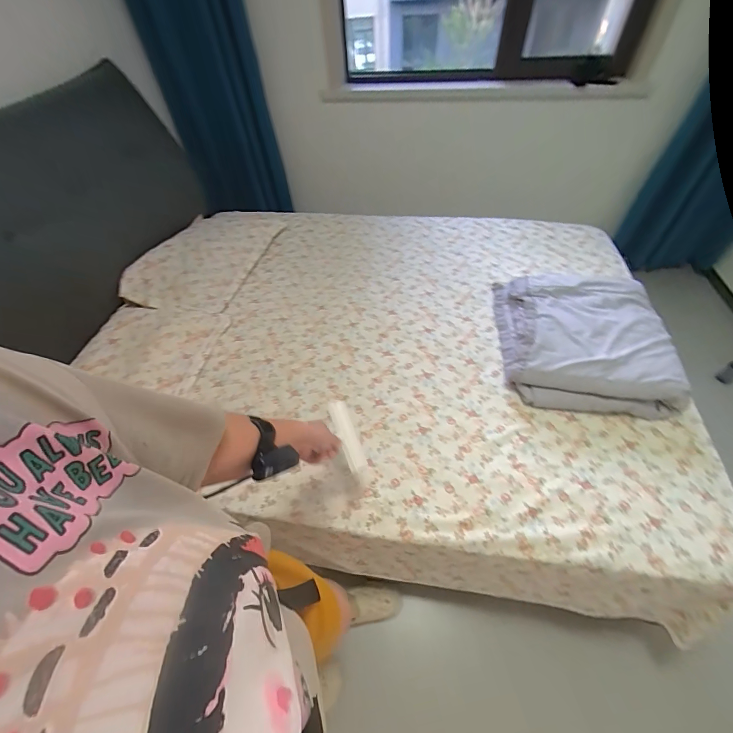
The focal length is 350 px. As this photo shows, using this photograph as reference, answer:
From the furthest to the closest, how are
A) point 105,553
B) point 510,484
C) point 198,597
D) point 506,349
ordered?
point 506,349
point 510,484
point 198,597
point 105,553

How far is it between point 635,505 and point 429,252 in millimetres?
1104

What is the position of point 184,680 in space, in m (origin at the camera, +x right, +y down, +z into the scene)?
(-0.094, 0.161, 0.180)

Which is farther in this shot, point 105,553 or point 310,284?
point 310,284

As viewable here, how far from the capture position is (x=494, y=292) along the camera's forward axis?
130.9 cm

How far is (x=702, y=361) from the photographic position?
169.9 cm

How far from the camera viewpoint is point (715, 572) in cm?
76.6

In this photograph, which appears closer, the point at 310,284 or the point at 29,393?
the point at 29,393

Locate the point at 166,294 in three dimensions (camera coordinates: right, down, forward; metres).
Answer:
(-0.746, -0.270, 1.295)

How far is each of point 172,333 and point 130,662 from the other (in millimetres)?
1152

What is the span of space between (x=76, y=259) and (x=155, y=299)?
14.13 inches

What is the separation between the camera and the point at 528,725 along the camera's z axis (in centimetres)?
105.2

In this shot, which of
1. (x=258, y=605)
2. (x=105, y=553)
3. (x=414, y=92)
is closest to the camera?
(x=105, y=553)

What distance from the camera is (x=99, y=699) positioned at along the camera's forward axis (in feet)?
0.498

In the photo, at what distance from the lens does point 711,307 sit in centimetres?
175.0

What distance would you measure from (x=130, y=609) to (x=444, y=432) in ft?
2.955

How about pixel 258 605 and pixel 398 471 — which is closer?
pixel 258 605

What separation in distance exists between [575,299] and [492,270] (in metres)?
0.338

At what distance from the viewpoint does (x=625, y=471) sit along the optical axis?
0.903 meters

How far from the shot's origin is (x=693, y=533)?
31.73 inches

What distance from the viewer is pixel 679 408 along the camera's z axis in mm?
968

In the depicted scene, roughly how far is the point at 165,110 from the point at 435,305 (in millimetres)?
1702

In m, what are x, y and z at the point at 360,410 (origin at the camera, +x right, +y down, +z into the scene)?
(-0.019, 0.136, 1.073)
